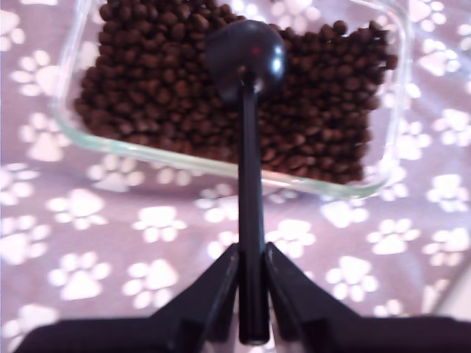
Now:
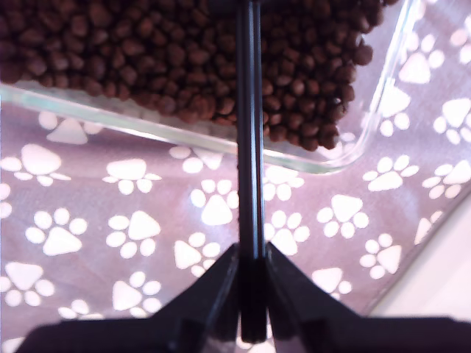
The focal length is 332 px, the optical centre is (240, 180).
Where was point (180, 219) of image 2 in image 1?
[197, 270]
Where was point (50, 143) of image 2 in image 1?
[96, 189]
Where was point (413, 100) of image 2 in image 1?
[409, 173]
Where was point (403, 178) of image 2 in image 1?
[405, 242]
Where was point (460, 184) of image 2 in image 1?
[459, 252]
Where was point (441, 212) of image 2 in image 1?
[444, 281]
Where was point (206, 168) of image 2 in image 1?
[226, 218]
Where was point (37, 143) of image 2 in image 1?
[84, 188]
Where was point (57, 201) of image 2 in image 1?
[88, 244]
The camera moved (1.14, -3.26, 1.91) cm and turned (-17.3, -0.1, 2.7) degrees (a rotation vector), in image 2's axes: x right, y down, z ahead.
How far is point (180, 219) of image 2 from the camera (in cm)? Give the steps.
Same point in image 1: (197, 270)
Lens distortion: small
Without the rotation = (197, 270) rotated by (17.3, 0.1, -2.7) degrees = (201, 169)
Shift in y = 169 - 219 = -50 px
Pixels from centre = 169 - 180 = -11 px
Depth = (focal length * move down - pixels from centre * move ahead) / shift = (332 * (-3.26) - (-11) * 1.91) / (-50) = (-1082.32 - (-21.01)) / (-50) = -1061.31 / (-50) = 21.2 cm
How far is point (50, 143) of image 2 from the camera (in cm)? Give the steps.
Same point in image 1: (96, 189)
Lens distortion: small
Without the rotation = (96, 189) rotated by (17.3, 0.1, -2.7) degrees = (90, 94)
Shift in y = 94 - 143 = -49 px
Pixels from centre = 94 - 180 = -86 px
Depth = (focal length * move down - pixels from centre * move ahead) / shift = (332 * (-3.26) - (-86) * 1.91) / (-49) = (-1082.32 - (-164.26)) / (-49) = -918.06 / (-49) = 18.7 cm
